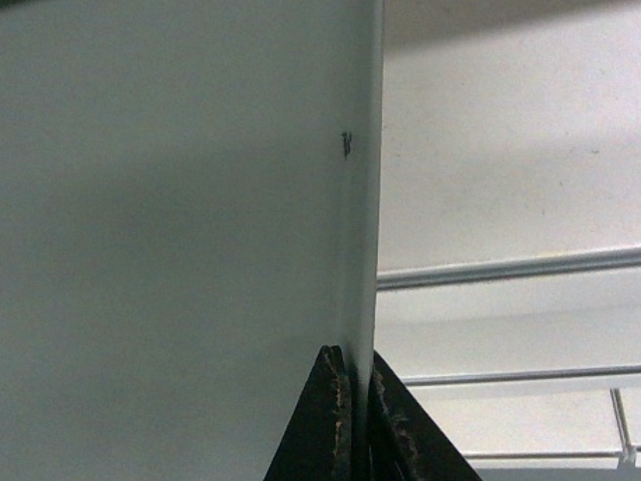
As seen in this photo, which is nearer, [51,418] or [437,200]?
[51,418]

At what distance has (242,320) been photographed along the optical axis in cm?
11.6

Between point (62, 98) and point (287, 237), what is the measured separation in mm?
86

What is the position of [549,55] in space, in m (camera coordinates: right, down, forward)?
(0.104, -0.085, 0.260)

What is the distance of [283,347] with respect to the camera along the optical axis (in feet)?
0.363

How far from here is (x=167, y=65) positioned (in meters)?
0.152

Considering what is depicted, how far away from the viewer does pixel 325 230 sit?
119 millimetres

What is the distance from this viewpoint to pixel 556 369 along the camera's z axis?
0.576 m

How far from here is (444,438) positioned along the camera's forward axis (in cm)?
7.7

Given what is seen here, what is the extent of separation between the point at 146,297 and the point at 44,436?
36 mm

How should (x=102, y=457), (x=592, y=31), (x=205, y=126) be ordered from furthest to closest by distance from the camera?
(x=592, y=31)
(x=205, y=126)
(x=102, y=457)

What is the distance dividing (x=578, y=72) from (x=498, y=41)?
3.8 centimetres

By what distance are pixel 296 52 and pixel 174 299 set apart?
0.069 meters

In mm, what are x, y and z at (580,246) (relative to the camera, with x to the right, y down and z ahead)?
(124, 3, 276)

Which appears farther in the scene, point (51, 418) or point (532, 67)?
point (532, 67)

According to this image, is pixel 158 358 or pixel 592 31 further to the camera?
pixel 592 31

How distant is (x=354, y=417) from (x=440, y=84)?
0.213m

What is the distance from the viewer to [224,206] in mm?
129

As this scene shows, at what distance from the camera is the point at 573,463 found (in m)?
0.604

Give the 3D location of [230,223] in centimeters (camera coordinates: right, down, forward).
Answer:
(-2.0, -0.4, 12.6)

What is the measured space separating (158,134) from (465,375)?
0.507 meters

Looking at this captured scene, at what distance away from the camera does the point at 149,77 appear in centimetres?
15.1

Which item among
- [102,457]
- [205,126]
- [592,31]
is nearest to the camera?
[102,457]
